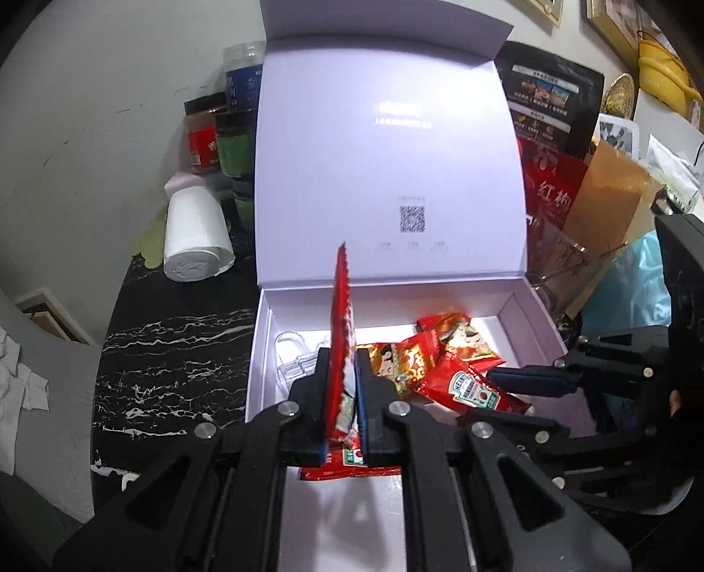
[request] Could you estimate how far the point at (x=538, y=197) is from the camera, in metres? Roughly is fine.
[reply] 0.24 metres
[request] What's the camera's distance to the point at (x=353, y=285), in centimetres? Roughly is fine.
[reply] 20 centimetres
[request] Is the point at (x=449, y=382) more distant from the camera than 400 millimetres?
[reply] no
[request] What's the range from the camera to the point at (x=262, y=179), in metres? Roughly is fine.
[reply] 0.17 metres
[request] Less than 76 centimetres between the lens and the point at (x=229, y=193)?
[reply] yes
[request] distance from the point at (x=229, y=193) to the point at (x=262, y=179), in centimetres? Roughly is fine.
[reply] 21 centimetres
